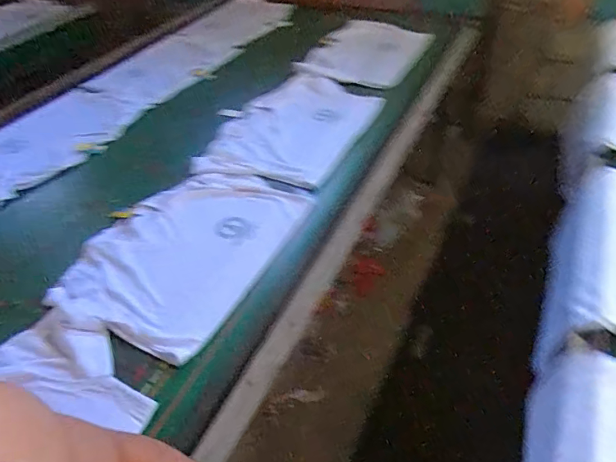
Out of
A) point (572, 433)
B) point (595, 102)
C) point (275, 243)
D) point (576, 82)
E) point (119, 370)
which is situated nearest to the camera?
point (572, 433)

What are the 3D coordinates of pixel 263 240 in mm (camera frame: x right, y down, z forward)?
(-102, 23, 1029)

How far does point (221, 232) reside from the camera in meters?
1.042

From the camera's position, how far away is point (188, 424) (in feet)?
2.423

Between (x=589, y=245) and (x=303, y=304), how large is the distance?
634mm

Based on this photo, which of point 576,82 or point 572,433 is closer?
point 572,433

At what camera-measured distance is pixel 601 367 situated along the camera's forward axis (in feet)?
2.283

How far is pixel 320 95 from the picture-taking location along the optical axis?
141.1 centimetres

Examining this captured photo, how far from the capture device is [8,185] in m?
1.124

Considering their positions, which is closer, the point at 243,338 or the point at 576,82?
the point at 243,338

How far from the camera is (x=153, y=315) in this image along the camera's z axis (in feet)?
2.837

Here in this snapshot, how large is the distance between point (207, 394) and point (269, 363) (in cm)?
11.8

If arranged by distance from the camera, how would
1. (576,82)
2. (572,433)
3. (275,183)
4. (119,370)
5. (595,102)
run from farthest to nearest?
1. (576,82)
2. (595,102)
3. (275,183)
4. (119,370)
5. (572,433)

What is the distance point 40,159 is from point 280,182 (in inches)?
26.93

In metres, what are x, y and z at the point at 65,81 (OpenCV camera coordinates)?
(-0.795, -0.491, 1.457)

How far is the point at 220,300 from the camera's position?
2.902ft

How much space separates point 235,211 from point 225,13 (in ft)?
3.940

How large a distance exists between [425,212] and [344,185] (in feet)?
0.727

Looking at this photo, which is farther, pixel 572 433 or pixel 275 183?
pixel 275 183

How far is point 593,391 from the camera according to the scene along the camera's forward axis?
0.684 m

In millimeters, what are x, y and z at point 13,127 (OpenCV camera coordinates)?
(-818, -286, 1233)

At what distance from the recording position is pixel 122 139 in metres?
1.284

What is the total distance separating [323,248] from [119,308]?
444 millimetres
